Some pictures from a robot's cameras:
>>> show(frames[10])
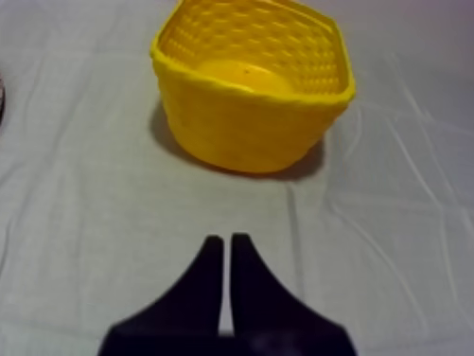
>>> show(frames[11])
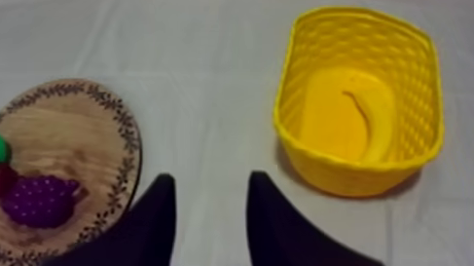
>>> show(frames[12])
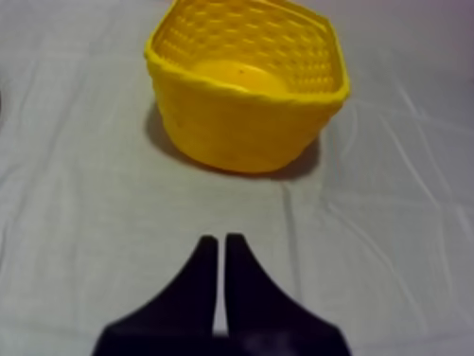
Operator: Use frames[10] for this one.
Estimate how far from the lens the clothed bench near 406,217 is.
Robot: The depth is 36.1 cm.
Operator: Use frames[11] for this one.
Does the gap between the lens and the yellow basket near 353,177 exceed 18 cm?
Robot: Yes.
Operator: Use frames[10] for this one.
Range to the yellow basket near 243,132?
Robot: I'd say 29.9 cm.
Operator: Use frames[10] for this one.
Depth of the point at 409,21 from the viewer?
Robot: It's 59.4 cm away.
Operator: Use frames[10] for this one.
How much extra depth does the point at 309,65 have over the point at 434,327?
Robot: Roughly 15.0 cm farther from the camera.
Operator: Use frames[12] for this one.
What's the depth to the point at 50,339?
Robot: The depth is 21.5 cm.
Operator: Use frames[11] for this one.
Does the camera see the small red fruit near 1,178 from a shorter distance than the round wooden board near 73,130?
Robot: Yes.
